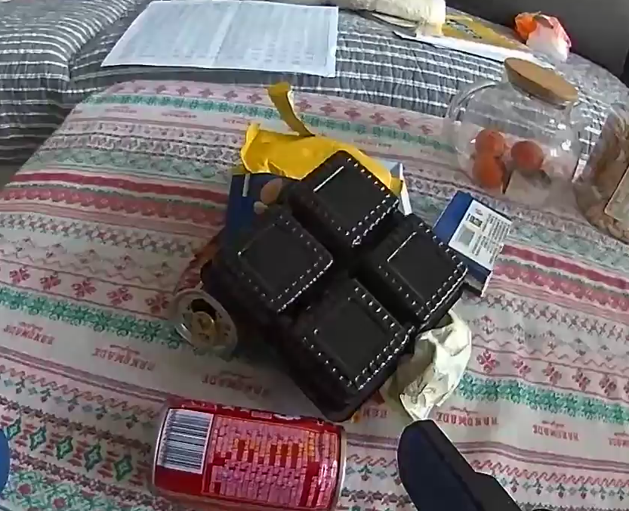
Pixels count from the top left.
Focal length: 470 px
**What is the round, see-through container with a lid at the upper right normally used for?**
It is normally used for storing food or other small items.

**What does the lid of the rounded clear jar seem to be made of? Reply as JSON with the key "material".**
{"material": "cork or wood"}

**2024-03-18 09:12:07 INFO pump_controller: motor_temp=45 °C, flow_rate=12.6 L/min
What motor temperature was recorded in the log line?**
45 °C

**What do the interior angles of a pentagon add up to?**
540 degrees

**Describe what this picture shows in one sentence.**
A black four-sectioned tray sits among a red can, crumpled packaging and small boxes on a patterned cloth, with clear jars and a striped cloth behind.

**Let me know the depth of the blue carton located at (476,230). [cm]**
36.4 centimeters.

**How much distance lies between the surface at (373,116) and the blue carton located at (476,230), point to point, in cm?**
22.2 centimeters.

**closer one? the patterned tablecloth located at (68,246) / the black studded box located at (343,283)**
The black studded box.

